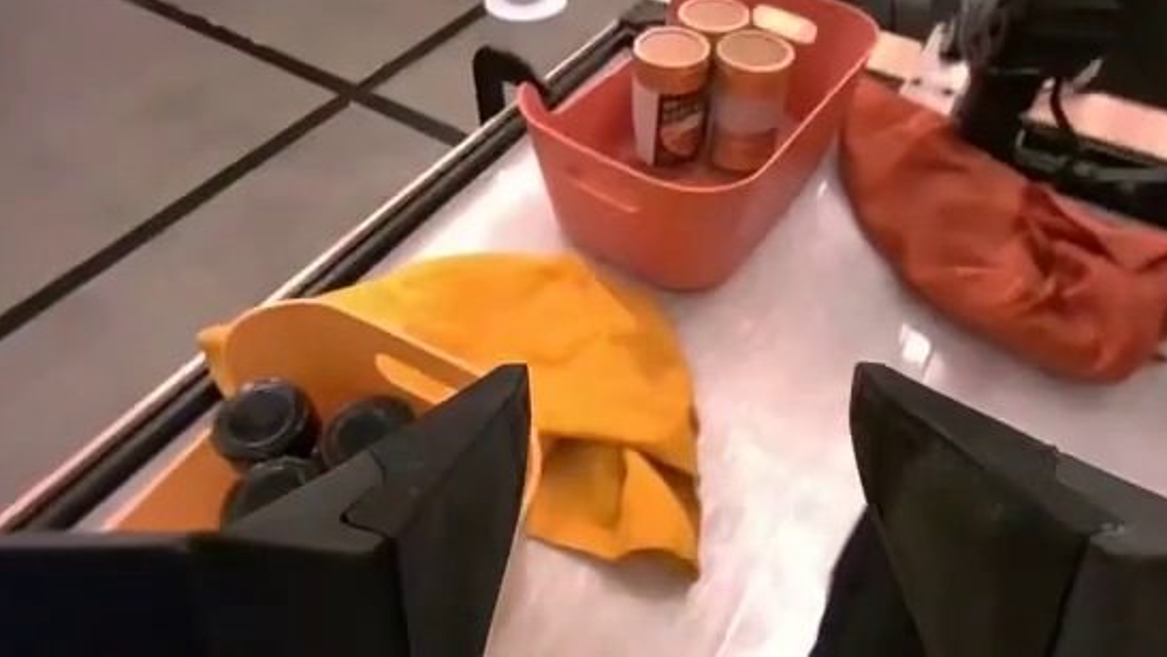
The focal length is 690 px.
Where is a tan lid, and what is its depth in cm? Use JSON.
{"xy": [717, 15], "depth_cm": 56.1}
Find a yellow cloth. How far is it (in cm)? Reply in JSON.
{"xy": [504, 308], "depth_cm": 45.9}
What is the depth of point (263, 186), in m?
1.838
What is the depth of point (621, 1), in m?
2.498
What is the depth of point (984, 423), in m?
0.082
